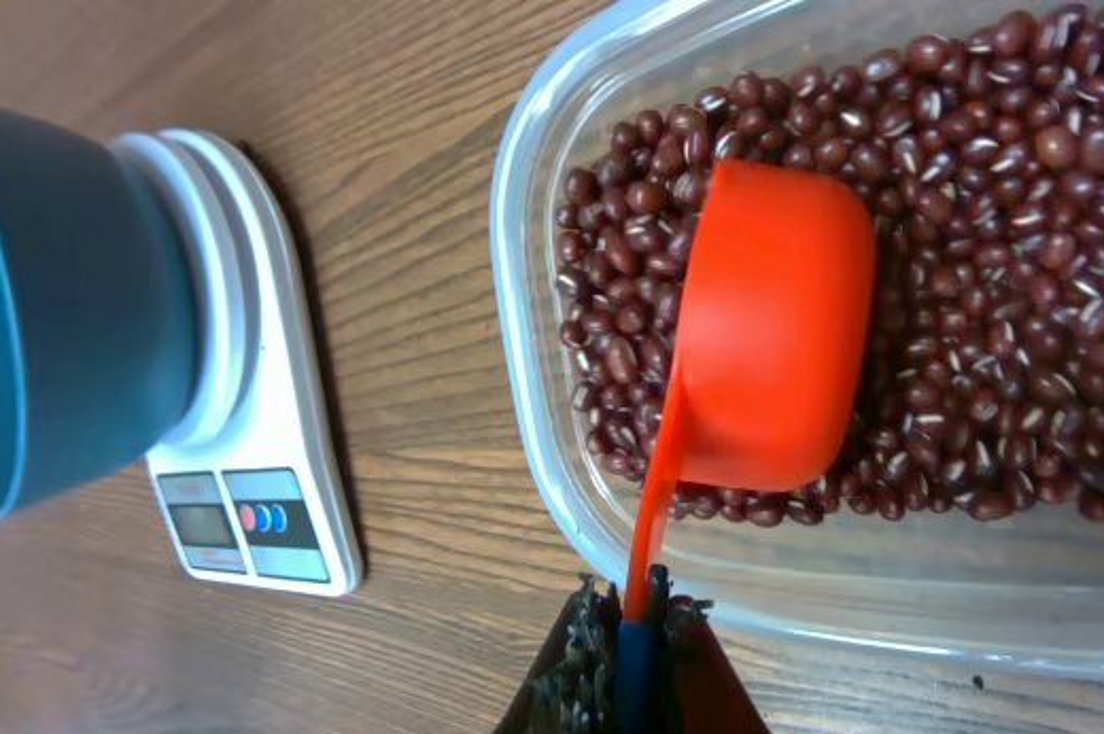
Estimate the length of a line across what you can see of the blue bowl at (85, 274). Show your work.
Actual size ≈ 13.2 cm
Opposite edges: (88, 141), (88, 480)
Size in pixels = 480 - 141 = 339 px
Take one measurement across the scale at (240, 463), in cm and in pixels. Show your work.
Actual size ≈ 21.7 cm
Opposite edges: (174, 129), (270, 588)
Size in pixels = sqrt((270 - 174)^2 + (588 - 129)^2) = 469 px
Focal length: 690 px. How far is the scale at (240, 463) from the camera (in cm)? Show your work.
Distance = focal length * actual size / size in pixels = 690 * 21.7 / 469 = 31.9 cm
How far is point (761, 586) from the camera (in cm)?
12.6
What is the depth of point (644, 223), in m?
0.143
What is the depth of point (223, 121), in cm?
33.0
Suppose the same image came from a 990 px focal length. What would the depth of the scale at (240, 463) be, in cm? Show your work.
Distance = focal length * actual size / size in pixels = 990 * 21.7 / 469 = 45.8 cm
